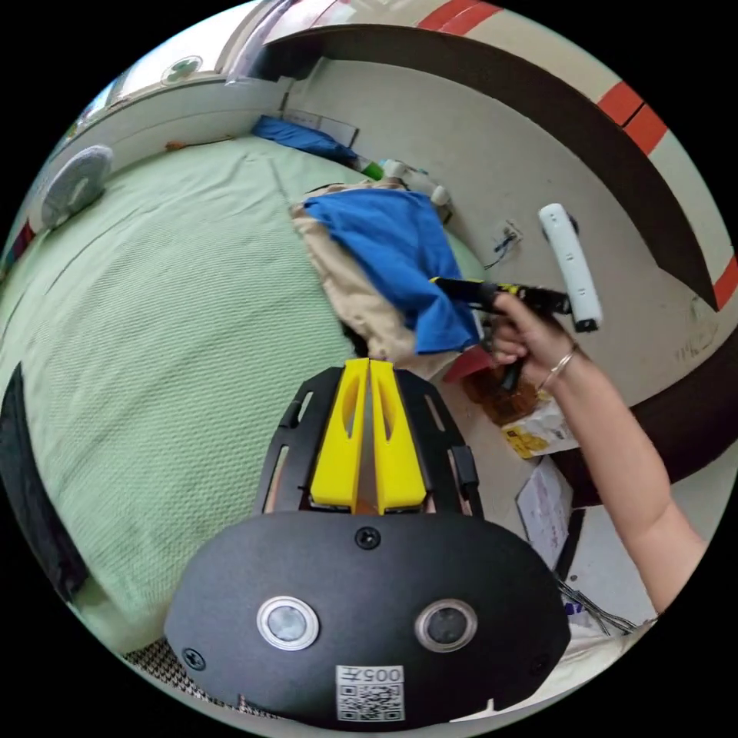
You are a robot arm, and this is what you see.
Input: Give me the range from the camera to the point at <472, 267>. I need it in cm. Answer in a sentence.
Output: Measured from the camera, the point at <472, 267> is 75.1cm away.
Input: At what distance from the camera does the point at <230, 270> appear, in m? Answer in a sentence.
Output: From where the picture was taken, the point at <230, 270> is about 0.331m away.
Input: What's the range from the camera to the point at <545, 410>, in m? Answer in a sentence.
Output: The point at <545, 410> is at a depth of 1.017m.
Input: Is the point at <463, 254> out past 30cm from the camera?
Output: yep
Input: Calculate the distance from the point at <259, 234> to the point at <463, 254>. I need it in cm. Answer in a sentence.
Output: Measured in 3D, the distance from the point at <259, 234> to the point at <463, 254> is 75.2cm.
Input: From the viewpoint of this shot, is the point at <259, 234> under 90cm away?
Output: yep
